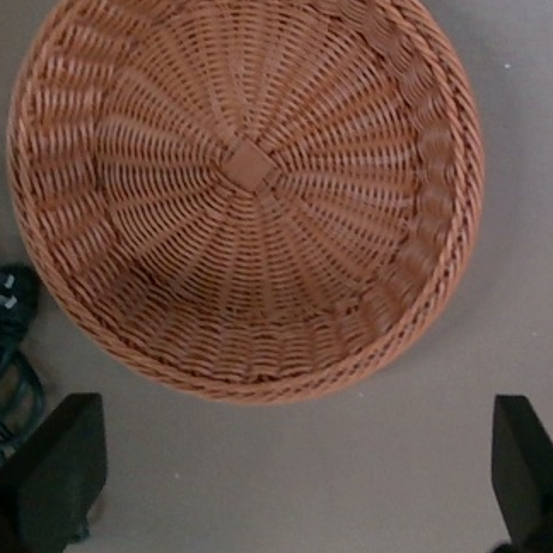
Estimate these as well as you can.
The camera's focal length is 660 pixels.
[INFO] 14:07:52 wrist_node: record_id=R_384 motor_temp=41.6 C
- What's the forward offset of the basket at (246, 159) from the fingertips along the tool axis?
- about 28.2 cm
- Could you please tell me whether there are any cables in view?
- Yes, at the left edge.
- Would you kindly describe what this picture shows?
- An empty, round, brown woven basket sits on a plain grey surface, with dark gripper fingers at the lower corners and a dark cable at the left edge.
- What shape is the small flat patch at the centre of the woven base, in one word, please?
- Square
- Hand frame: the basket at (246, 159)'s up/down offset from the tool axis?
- 2.8 cm up
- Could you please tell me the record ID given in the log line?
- The record ID is R_384.
